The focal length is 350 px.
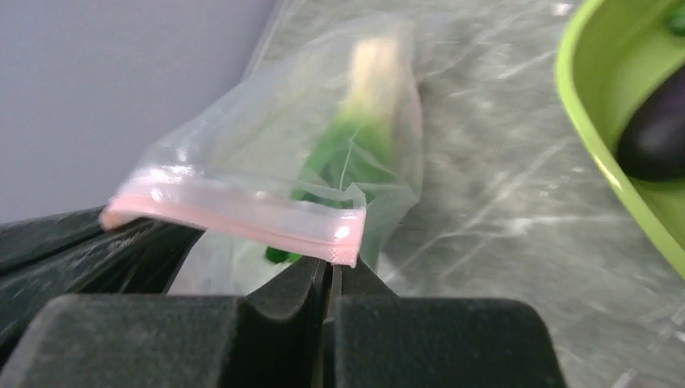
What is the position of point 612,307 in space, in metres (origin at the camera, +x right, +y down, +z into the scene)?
(0.190, 0.083, 0.249)

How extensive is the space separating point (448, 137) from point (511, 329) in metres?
0.320

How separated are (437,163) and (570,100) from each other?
0.143m

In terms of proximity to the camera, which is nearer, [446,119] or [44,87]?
[446,119]

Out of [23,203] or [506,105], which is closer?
[506,105]

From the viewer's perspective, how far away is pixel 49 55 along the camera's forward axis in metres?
0.379

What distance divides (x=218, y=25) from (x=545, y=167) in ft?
1.458

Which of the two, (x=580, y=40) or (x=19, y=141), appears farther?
(x=19, y=141)

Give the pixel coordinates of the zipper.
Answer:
(235, 214)

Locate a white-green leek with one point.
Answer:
(355, 133)

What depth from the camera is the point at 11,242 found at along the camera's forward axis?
106 mm

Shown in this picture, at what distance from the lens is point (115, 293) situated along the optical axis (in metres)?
0.125

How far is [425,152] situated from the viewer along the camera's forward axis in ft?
1.136

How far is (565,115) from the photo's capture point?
27.9 cm

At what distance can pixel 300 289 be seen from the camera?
82 millimetres

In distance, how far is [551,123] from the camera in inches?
11.19

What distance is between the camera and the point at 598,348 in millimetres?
251

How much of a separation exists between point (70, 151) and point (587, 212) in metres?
0.570

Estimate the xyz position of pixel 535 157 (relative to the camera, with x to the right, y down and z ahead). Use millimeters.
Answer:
(155, -29, 288)
